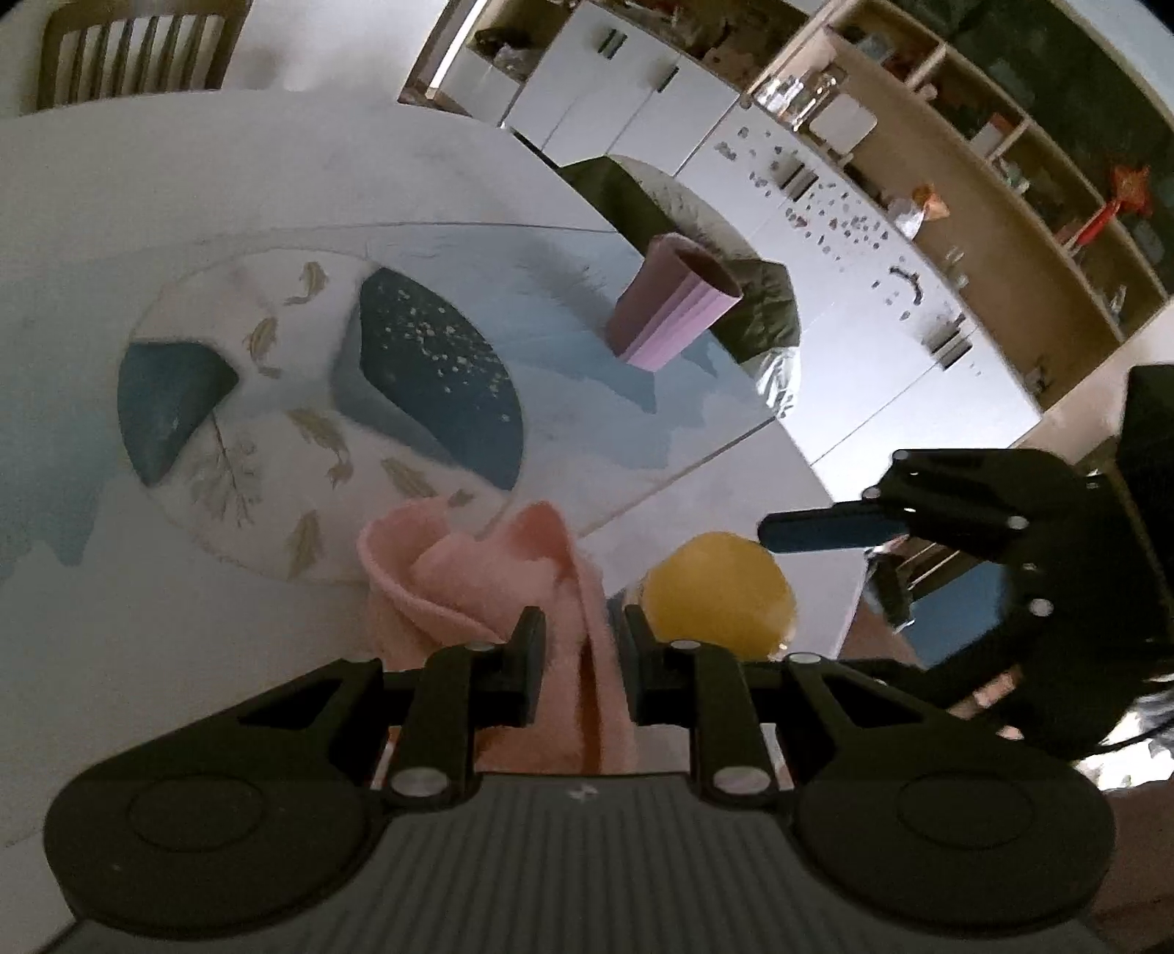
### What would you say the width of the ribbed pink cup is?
Around 7.1 cm

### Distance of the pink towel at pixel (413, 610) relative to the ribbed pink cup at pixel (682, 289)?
Around 30.9 cm

